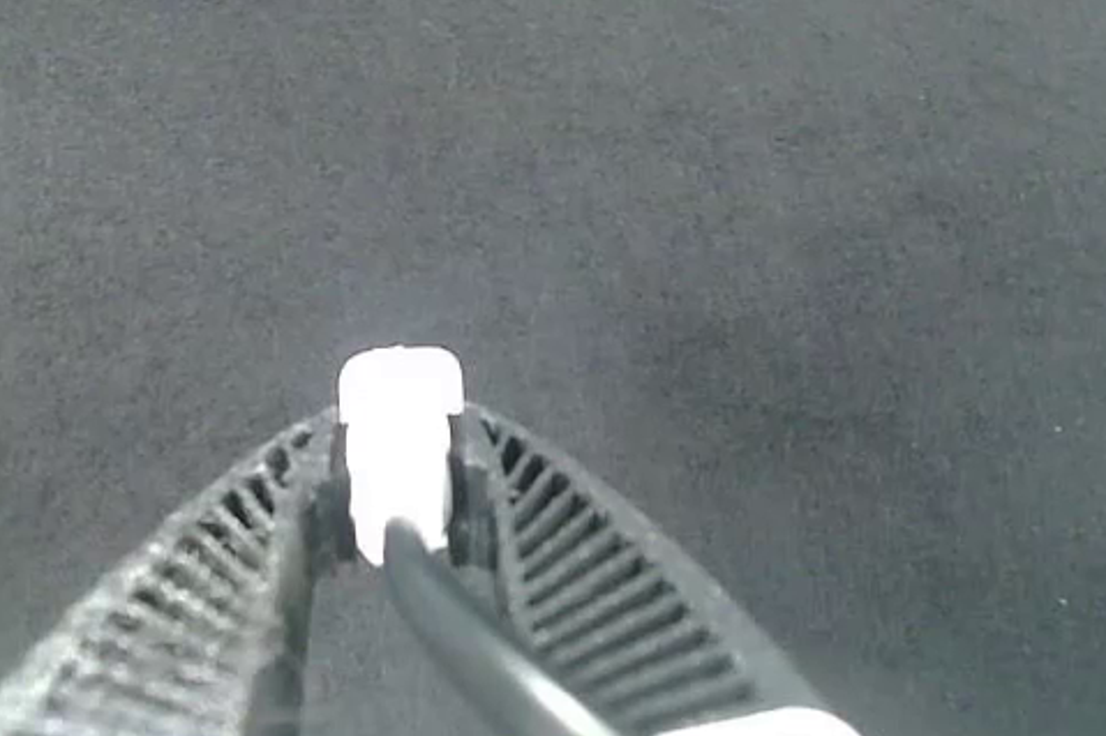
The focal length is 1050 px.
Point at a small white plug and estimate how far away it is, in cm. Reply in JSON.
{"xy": [402, 409], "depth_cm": 12.9}
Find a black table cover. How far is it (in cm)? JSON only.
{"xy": [710, 74], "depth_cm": 27.0}
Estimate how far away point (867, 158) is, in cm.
26.3
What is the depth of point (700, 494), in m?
0.233
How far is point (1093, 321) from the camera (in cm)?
25.0
